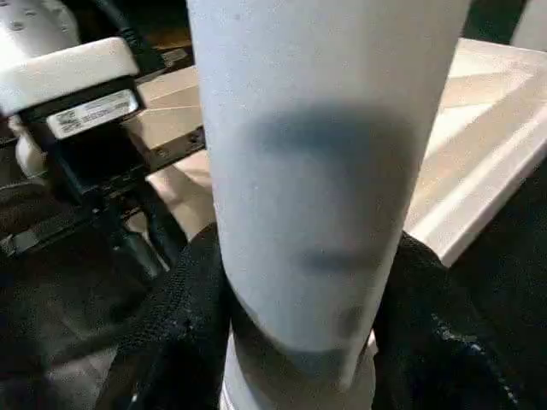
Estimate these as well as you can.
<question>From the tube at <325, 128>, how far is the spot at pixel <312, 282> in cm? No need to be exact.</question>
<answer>Estimated: 3 centimeters.</answer>
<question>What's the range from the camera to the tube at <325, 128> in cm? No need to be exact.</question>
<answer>Maybe 5 centimeters.</answer>
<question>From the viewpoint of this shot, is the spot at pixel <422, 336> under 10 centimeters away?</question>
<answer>yes</answer>
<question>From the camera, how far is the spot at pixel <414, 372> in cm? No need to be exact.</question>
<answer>Its depth is about 7 centimeters.</answer>
